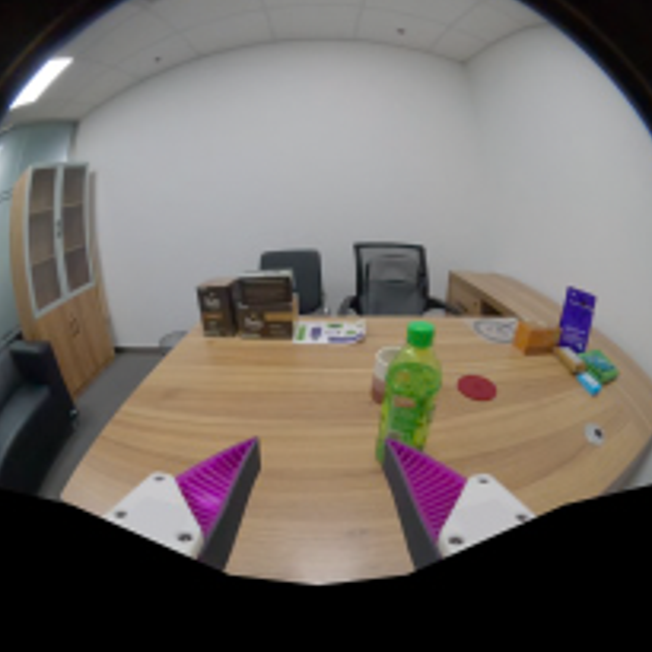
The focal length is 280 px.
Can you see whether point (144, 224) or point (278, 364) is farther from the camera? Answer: Point (144, 224)
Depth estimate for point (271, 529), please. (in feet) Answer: 0.8 feet
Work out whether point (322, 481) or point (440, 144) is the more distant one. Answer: Point (440, 144)
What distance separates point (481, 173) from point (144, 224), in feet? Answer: 8.3 feet
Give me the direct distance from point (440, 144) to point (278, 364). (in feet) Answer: 6.0 feet
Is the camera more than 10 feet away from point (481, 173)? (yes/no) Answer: No
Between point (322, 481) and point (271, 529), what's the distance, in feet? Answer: 0.3 feet
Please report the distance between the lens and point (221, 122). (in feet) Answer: 4.7 feet
